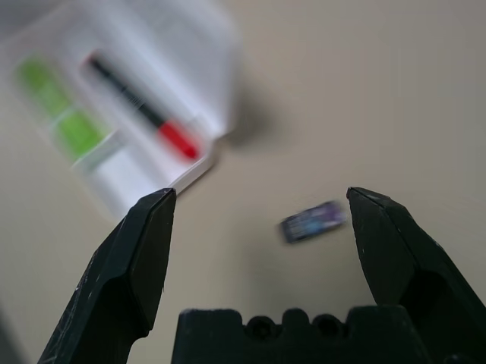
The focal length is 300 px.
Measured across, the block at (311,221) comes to 2 centimeters.
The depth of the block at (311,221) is 19 centimeters.
